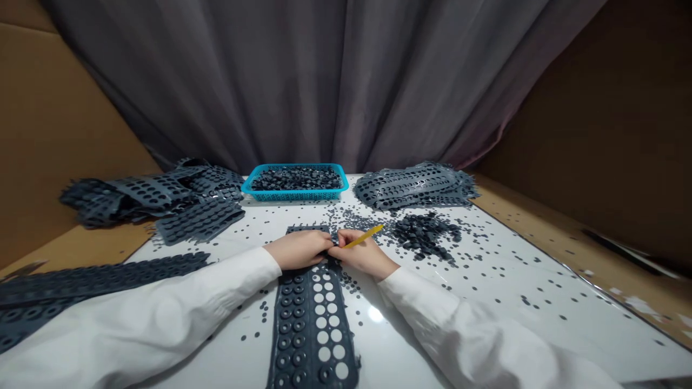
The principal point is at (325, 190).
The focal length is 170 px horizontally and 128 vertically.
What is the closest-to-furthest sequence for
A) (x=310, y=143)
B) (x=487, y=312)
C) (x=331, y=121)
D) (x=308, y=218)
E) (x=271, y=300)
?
(x=487, y=312) < (x=271, y=300) < (x=308, y=218) < (x=331, y=121) < (x=310, y=143)

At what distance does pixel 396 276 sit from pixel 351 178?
43.6 cm

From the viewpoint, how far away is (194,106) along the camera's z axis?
422 millimetres

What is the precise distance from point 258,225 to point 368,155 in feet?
1.495

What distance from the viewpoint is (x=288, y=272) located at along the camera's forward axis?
0.285m

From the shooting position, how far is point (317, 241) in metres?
0.254

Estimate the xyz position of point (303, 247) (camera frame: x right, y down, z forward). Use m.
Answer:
(-0.031, 0.109, 0.243)

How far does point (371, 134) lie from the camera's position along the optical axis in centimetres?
51.8

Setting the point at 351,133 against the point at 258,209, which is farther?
the point at 351,133

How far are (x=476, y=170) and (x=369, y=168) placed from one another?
42.7cm

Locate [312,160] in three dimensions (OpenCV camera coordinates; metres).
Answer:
(-0.045, -0.137, 0.571)

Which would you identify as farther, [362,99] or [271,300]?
[362,99]

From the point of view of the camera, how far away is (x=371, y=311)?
0.244 meters

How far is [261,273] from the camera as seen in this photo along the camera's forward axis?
20.5cm

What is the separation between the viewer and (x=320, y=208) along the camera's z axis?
448 millimetres

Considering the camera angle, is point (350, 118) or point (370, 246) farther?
point (350, 118)

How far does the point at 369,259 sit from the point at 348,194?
11.44 inches

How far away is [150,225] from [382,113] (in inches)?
27.41

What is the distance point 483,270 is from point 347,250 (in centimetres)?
25.9

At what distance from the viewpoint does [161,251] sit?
32.8 cm

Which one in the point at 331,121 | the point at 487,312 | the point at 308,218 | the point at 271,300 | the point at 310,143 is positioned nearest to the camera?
the point at 487,312

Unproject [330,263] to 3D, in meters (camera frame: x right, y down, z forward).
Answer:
(0.010, 0.176, 0.307)

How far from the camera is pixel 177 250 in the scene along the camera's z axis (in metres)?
0.329
